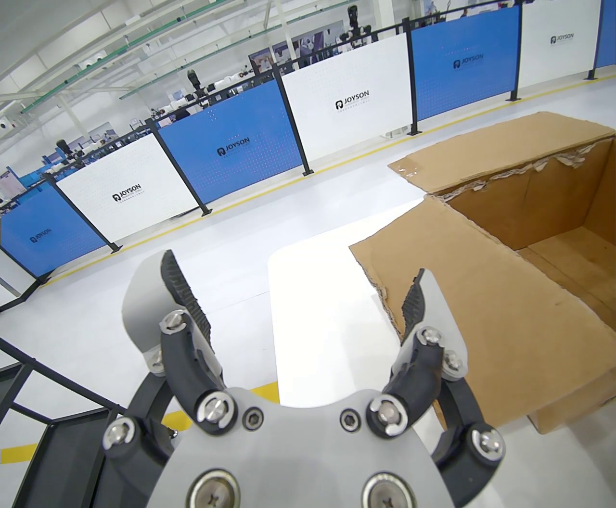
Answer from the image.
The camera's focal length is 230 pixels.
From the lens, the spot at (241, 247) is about 2.0 m away.
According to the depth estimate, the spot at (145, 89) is 5.8 m from the camera.
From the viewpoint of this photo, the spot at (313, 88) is 2.3 m away.
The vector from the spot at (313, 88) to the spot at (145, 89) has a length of 6.1 m.
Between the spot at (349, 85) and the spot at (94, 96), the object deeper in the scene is the spot at (94, 96).
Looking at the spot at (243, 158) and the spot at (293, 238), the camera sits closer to the spot at (293, 238).
